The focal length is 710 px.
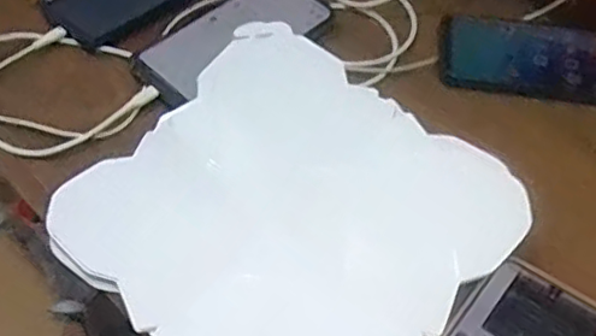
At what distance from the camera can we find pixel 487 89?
1.979ft

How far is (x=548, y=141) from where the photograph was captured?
1.890 feet

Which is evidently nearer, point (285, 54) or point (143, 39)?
point (285, 54)

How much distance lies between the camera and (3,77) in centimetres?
57.6

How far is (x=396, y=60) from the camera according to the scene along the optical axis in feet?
1.993

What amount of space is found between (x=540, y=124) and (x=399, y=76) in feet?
0.384

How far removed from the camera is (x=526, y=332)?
0.454 meters

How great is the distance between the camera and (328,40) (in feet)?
1.963

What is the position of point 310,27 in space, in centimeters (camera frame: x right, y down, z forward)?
(0.8, -11.7, 60.1)

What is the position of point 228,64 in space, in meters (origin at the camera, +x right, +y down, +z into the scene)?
(-0.057, -0.081, 0.558)

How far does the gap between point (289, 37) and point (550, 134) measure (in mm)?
219

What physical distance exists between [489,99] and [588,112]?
76 millimetres

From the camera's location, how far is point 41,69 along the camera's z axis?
0.589m

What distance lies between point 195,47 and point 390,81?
0.161 metres

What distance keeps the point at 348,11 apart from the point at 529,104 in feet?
0.559

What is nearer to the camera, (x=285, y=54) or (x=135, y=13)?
(x=285, y=54)

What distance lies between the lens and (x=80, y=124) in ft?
1.852

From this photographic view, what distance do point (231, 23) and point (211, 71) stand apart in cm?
5.5

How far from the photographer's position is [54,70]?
1.938 feet

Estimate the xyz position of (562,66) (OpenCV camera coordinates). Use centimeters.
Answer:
(21.5, -8.2, 61.0)
